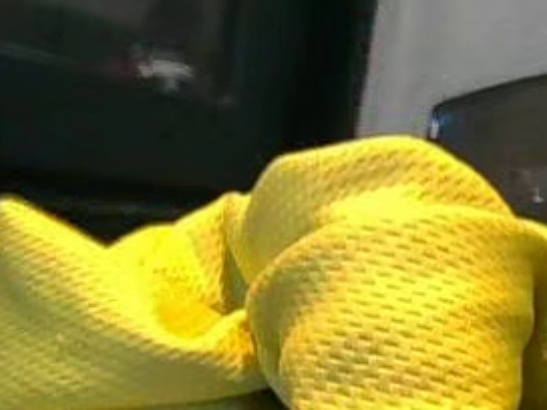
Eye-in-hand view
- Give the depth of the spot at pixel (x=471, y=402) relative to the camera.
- 0.075 metres.
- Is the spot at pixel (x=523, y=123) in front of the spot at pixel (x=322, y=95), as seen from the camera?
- Yes.
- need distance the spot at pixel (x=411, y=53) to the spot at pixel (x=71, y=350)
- 0.559 metres.
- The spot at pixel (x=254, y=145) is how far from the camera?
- 0.636 metres.
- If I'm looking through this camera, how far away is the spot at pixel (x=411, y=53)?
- 0.640 metres.
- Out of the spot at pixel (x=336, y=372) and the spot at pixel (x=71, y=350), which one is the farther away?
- The spot at pixel (x=71, y=350).
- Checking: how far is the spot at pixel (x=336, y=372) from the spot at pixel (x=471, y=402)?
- 0.013 metres.
